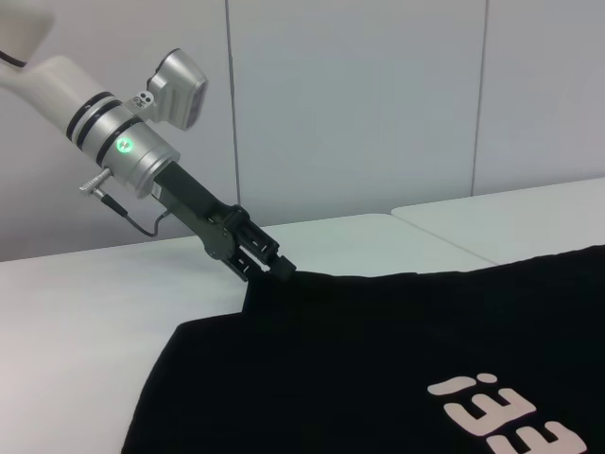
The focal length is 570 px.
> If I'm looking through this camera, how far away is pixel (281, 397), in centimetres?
39.7 cm.
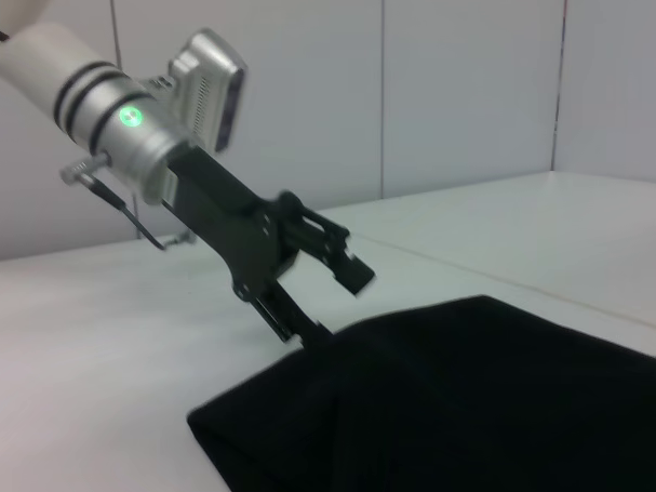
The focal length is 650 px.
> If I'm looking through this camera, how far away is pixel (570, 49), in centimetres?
117.5 cm.
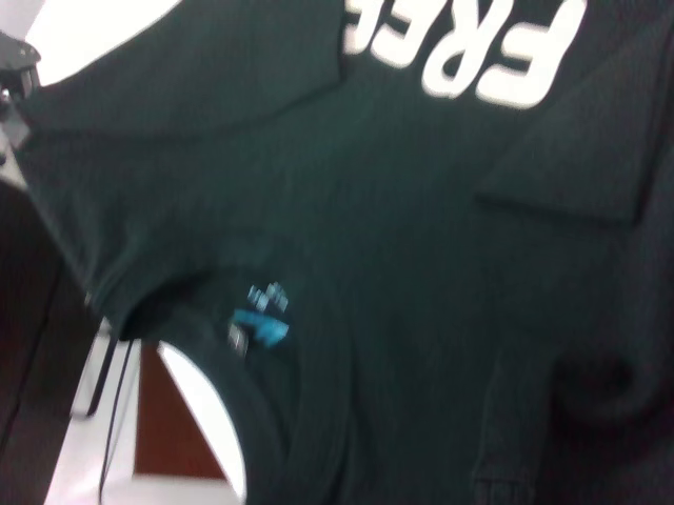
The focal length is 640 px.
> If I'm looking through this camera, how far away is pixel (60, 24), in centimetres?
67.0 cm.
